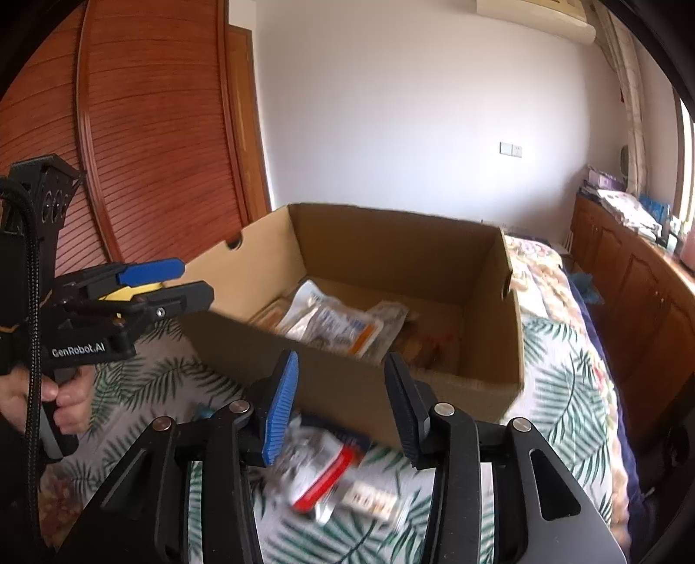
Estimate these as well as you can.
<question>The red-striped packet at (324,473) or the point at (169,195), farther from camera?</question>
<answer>point at (169,195)</answer>
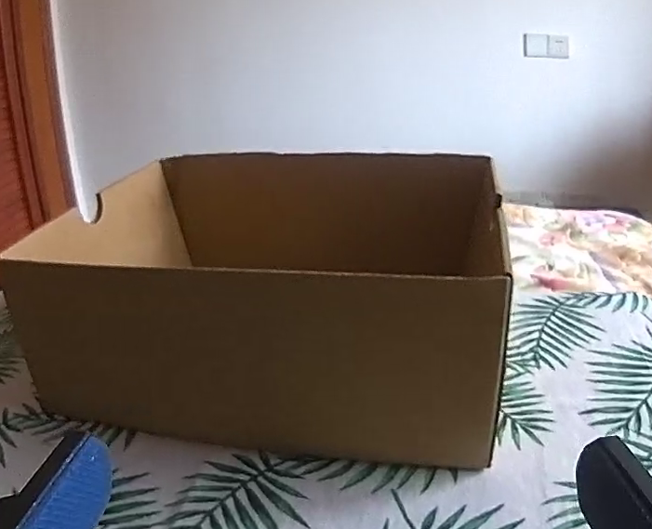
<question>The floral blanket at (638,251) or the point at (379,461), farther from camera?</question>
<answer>floral blanket at (638,251)</answer>
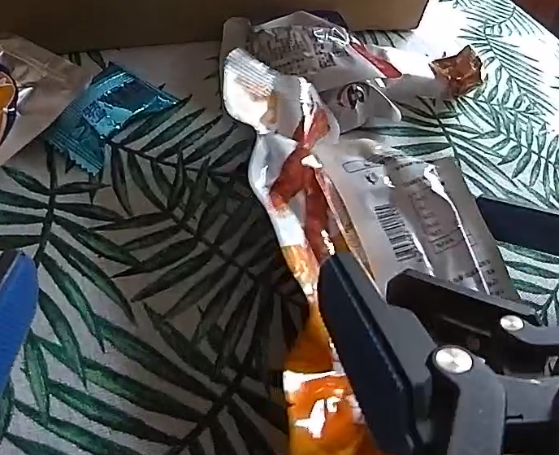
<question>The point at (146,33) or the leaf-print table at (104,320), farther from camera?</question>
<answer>point at (146,33)</answer>
